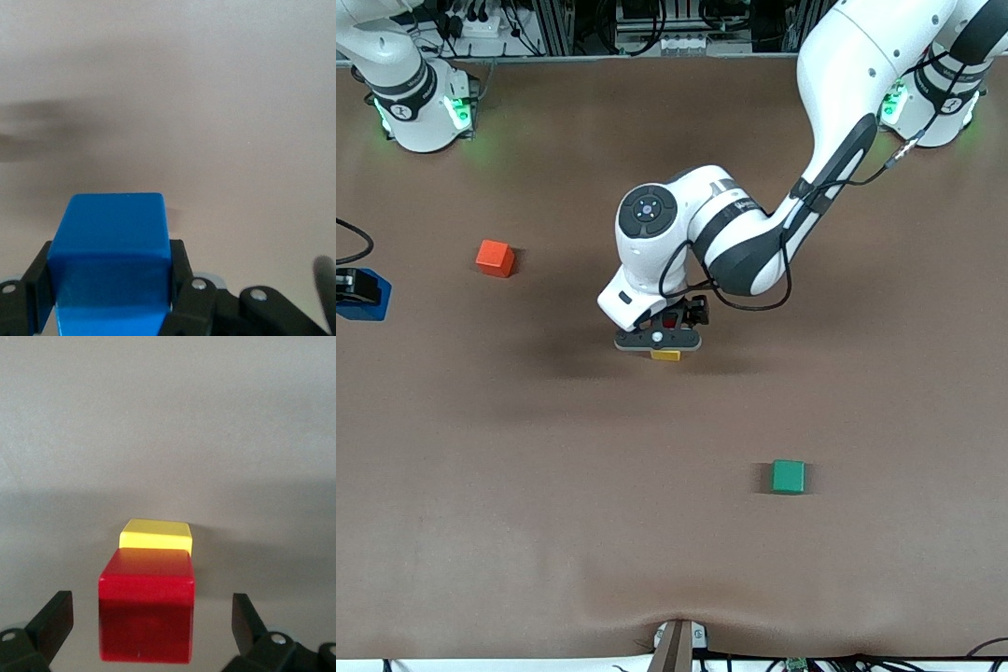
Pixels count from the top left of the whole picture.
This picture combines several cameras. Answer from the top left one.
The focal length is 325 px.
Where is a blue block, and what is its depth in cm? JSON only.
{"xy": [110, 256], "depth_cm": 12.9}
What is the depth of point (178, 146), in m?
0.542
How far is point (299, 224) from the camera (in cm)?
56.9
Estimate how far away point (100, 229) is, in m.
0.144
